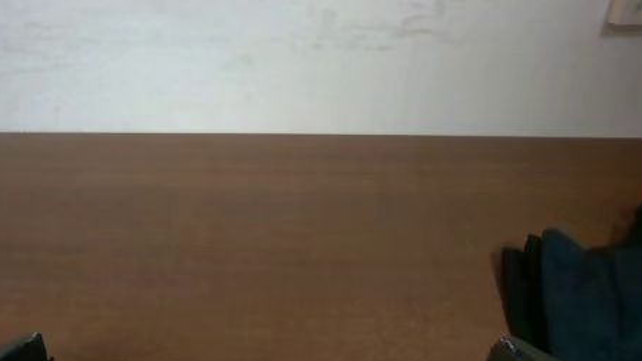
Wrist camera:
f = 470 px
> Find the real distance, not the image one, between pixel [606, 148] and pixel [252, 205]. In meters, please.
The distance is about 0.451 m.
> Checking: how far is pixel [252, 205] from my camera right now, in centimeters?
Pixel [252, 205] sits about 47.7 cm away.
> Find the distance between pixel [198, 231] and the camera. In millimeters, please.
It's 432 mm away.
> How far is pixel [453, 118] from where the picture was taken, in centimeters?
That's 63.4 cm.
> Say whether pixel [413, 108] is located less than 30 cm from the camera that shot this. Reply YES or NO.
NO.
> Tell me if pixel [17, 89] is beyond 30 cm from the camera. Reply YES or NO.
YES.
